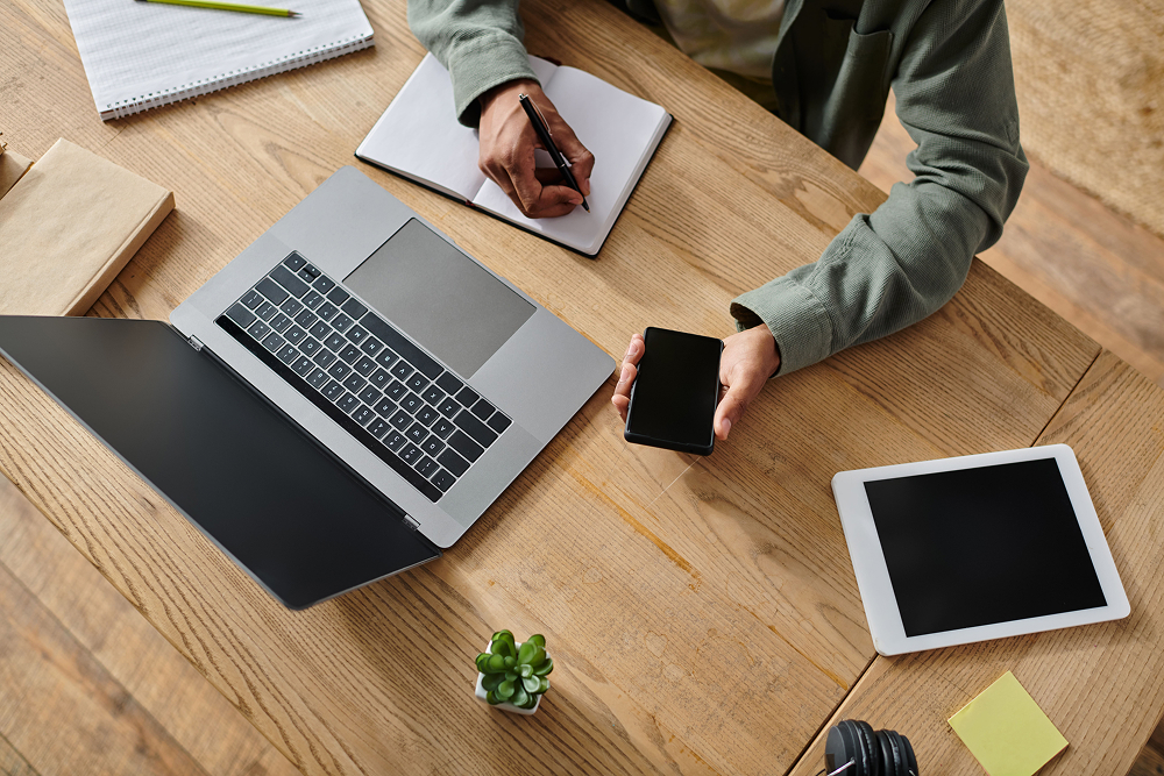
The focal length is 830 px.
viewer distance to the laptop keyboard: 0.81 m
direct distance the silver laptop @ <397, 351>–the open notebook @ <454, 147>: 0.25 m
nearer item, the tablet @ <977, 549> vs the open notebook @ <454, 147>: the tablet
